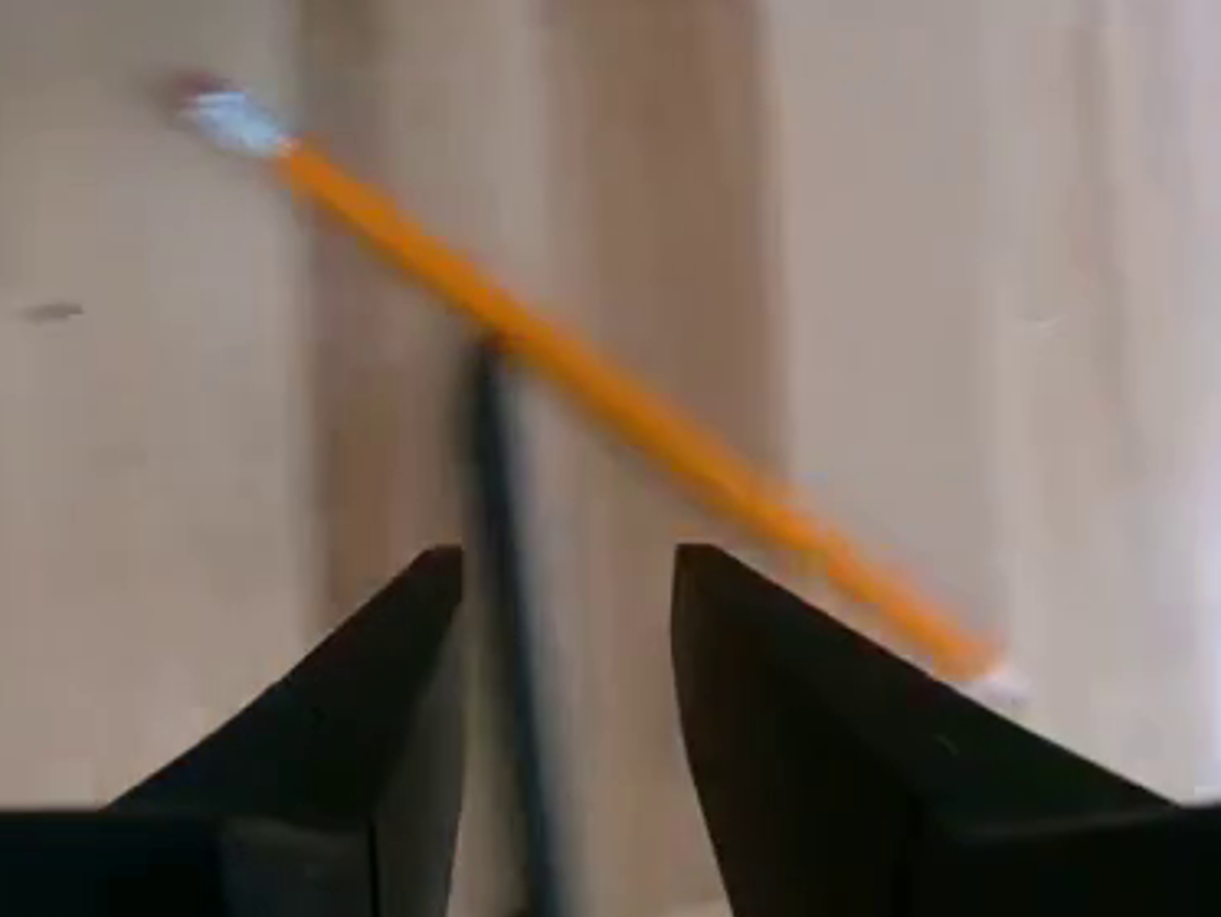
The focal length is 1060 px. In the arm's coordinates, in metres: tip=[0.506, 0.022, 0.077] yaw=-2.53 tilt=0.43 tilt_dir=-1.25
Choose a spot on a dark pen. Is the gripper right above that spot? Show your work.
Dark pen: pixel (505, 525)
Spot straight below the gripper: (480, 537)
Error right in the image: about 0.005 m
Error up in the image: about 0.002 m
Image right, in the arm's axes = (cos(yaw), sin(yaw)) = (cos(-2.53), sin(-2.53)) = (-0.819, -0.574)
Image up, in the arm's axes = (-sin(yaw), cos(yaw)) = (0.574, -0.819)
Move = error right * image right + error up * image up = 0.005 * (-0.819, -0.574) + 0.002 * (0.574, -0.819) = (-0.003, -0.005) m
Target = tip + move = (0.506, 0.022) + (-0.003, -0.005) = (0.503, 0.017) m
Length of the move = sqrt((-0.003)^2 + (-0.005)^2) = 0.006 m
Lined up (within 0.02 m)? 0.006 < 0.02, so yes
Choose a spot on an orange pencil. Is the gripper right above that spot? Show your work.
Orange pencil: pixel (558, 378)
Spot straight below the gripper: (480, 537)
Error right in the image: about 0.014 m
Error up in the image: about 0.028 m
Image right, in the arm's axes = (cos(yaw), sin(yaw)) = (cos(-2.53), sin(-2.53)) = (-0.819, -0.574)
Image up, in the arm's axes = (-sin(yaw), cos(yaw)) = (0.574, -0.819)
Move = error right * image right + error up * image up = 0.014 * (-0.819, -0.574) + 0.028 * (0.574, -0.819) = (0.005, -0.031) m
Target = tip + move = (0.506, 0.022) + (0.005, -0.031) = (0.511, -0.009) m
Length of the move = sqrt(0.005^2 + (-0.031)^2) = 0.031 m
Lined up (within 0.02 m)? 0.031 >= 0.02, so no
